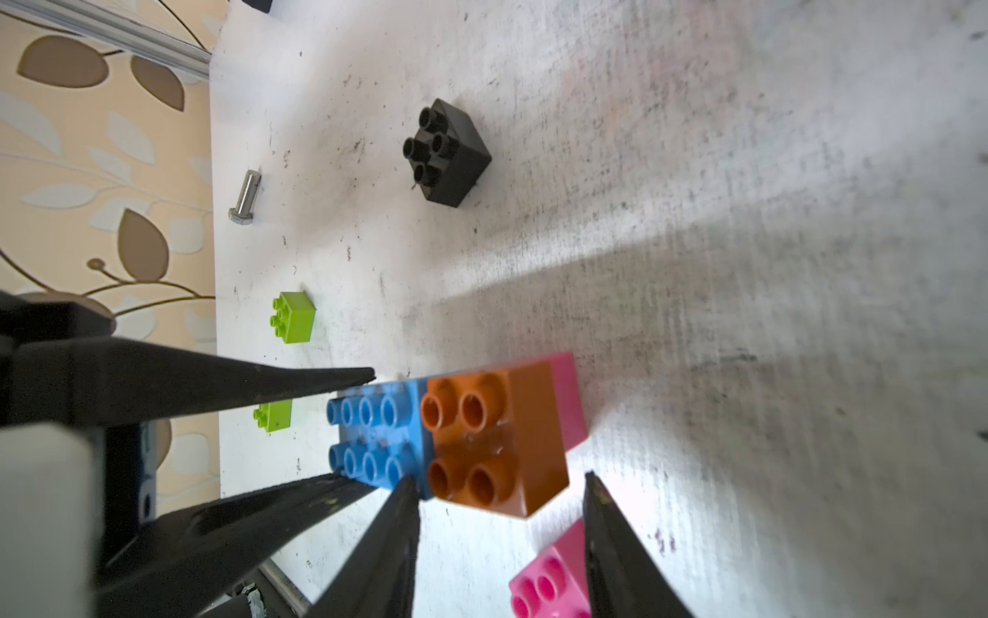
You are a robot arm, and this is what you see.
If I tell someone to run a cable straight from the camera to one object, which needs more cable, the black brick seen at (446, 152) or the orange brick seen at (495, 439)? the black brick
Sweeping a ruler's edge bottom-to-top across the picture, which object does it meet first, the black brick seen at (446, 152) or the pink brick seen at (569, 395)? the pink brick
If the camera focused exactly on the orange brick seen at (495, 439), would the black brick seen at (446, 152) be blurred because it lies in front of the focus or behind the focus? behind the focus
Working up from the photo's lower edge, would the black brick seen at (446, 152) be met later than the orange brick seen at (495, 439)? yes
